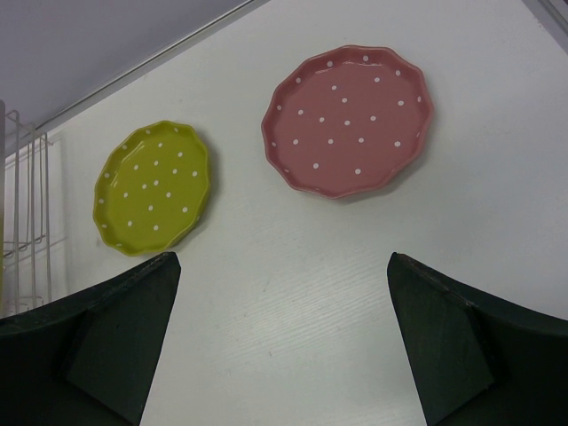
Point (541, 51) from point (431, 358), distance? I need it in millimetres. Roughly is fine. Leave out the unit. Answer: 403
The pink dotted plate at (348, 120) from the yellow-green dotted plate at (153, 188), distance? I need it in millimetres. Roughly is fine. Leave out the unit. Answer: 279
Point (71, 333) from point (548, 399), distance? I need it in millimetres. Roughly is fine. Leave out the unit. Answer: 94
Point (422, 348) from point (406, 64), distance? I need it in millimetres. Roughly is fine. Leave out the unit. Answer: 365
